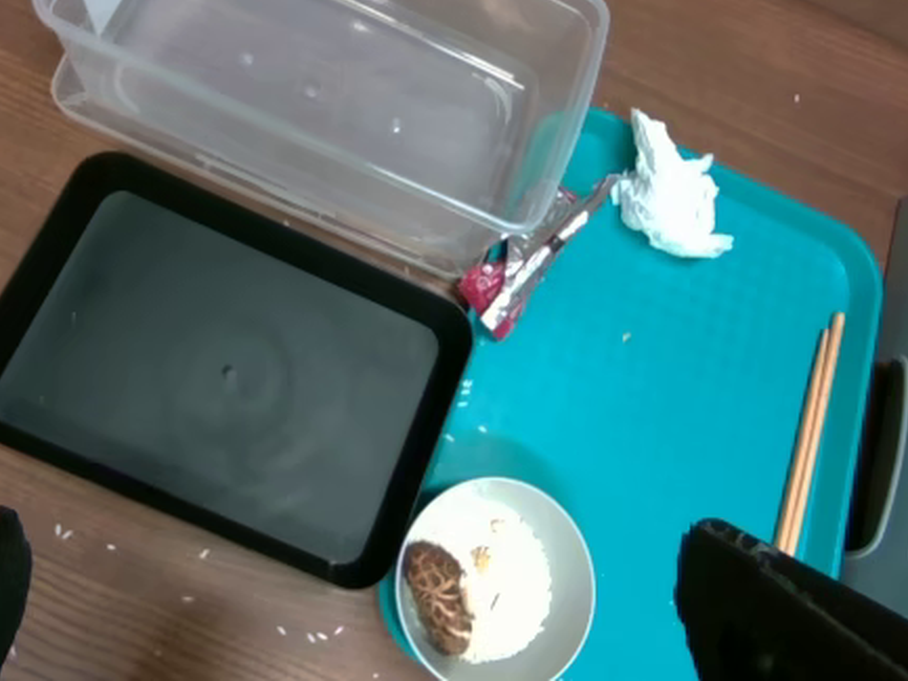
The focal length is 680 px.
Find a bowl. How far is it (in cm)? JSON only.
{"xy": [571, 627], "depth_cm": 41.0}
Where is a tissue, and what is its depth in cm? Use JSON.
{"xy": [663, 195], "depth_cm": 48.7}
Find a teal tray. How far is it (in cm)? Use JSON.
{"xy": [644, 422], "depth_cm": 47.9}
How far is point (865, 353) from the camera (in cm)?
51.4
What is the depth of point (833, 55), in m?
0.600
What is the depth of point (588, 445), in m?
0.466
